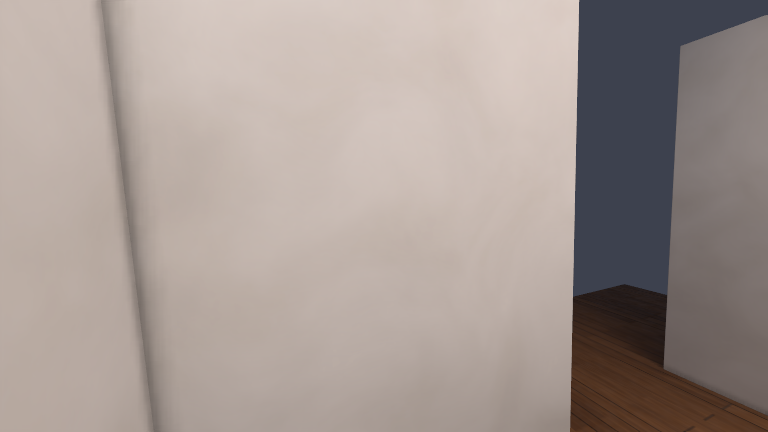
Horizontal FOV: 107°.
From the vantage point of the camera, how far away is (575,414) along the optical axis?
149.4cm

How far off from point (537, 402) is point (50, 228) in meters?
1.11

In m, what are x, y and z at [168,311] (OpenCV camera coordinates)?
(-0.373, 0.165, 0.498)

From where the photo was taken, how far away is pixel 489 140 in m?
0.72

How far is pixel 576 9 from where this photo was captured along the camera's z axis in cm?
79.2

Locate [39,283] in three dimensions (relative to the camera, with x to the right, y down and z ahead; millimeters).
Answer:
(-343, 67, 286)

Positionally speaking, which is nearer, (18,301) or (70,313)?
(18,301)

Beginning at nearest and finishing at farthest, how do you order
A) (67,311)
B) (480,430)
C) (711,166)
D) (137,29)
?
1. (67,311)
2. (137,29)
3. (480,430)
4. (711,166)

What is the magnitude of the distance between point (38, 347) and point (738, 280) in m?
2.50

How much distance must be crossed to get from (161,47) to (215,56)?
0.252 feet

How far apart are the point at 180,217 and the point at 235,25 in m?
0.35

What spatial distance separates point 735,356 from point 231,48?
8.470 feet

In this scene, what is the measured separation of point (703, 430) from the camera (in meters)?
1.37

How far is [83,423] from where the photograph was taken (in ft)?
1.09

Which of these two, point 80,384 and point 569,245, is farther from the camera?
point 569,245

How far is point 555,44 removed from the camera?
773 mm

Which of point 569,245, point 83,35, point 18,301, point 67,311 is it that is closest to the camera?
point 18,301

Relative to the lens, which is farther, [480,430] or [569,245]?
[569,245]

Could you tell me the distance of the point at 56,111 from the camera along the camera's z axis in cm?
32.7

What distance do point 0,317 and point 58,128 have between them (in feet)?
0.69

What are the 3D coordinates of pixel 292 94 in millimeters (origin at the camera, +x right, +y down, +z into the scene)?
(-173, -230, 545)

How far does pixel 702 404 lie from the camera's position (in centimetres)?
152.6

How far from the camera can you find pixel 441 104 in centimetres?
66.1
